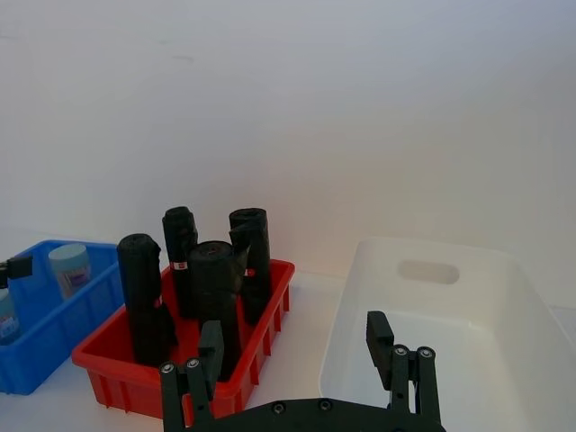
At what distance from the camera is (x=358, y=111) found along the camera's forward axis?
504mm

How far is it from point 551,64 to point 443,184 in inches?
7.31

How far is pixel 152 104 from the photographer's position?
59.0cm

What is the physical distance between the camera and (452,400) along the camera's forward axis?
378 millimetres

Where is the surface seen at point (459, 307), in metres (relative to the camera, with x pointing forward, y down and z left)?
(0.480, 0.124, -0.235)

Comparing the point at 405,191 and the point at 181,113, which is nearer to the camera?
the point at 405,191

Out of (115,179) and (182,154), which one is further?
(115,179)

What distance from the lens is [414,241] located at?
0.48m

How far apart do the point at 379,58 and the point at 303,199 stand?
0.23 m

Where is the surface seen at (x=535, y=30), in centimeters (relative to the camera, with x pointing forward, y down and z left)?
(41.4, -22.0, -29.4)

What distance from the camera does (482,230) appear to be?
1.691ft

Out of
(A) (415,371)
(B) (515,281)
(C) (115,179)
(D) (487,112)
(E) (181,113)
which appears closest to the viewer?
(A) (415,371)

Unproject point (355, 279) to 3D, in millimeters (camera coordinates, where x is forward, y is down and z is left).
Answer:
(461, 82, -89)

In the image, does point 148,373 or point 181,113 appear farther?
point 181,113

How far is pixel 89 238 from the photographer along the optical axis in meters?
0.74

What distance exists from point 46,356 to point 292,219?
38.0cm

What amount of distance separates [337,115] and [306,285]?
275 mm

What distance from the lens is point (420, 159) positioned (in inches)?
19.85

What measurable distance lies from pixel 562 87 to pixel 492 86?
0.248ft

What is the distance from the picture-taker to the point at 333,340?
31.7 cm

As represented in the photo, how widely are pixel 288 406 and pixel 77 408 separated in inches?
14.75

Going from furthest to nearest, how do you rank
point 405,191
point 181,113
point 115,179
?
point 115,179 > point 181,113 > point 405,191

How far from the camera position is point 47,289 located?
22.51 inches
